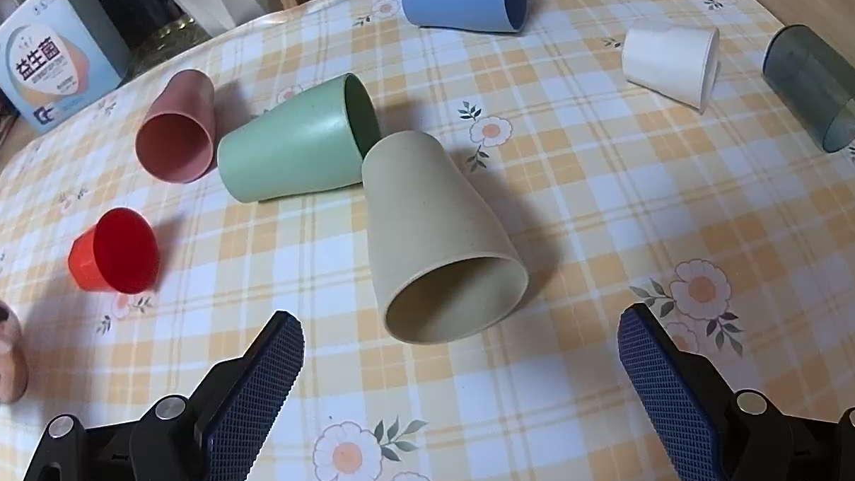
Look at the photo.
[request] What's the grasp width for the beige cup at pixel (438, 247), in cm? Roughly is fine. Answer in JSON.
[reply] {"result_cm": 6}
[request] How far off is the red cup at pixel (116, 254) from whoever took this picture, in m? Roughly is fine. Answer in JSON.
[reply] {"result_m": 0.25}
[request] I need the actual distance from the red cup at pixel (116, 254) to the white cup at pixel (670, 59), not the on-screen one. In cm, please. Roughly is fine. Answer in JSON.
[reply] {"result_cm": 43}
